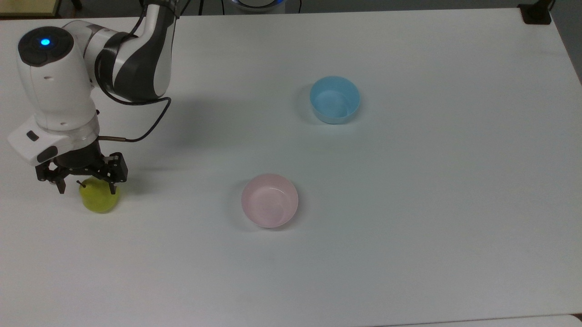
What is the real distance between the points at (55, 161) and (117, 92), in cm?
19.6
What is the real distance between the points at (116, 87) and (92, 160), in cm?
15.1
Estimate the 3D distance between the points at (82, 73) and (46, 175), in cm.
27.5
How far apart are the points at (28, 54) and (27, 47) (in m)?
0.012
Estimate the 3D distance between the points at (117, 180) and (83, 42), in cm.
28.0
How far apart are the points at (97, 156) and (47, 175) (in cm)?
11.9
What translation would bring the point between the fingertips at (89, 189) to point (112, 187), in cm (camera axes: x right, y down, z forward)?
5.3, -0.5, -1.5
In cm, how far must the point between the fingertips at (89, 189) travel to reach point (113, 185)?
5.9
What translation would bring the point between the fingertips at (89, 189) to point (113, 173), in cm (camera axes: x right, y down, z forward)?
5.7, -3.3, -2.2
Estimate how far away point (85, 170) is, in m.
0.725
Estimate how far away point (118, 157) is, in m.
0.742
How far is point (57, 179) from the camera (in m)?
0.746
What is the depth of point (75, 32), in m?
0.581
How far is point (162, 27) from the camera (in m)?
0.623
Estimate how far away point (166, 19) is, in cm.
62.8
